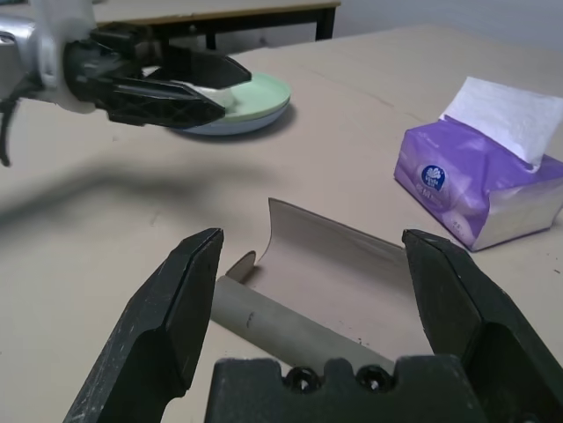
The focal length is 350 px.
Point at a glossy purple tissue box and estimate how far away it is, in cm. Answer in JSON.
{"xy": [486, 194], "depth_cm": 27.2}
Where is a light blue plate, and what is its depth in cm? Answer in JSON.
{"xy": [217, 128], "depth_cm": 41.2}
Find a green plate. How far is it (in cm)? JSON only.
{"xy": [259, 97], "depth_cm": 50.2}
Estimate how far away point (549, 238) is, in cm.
31.4
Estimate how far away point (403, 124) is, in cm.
48.9
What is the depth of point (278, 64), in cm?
67.8
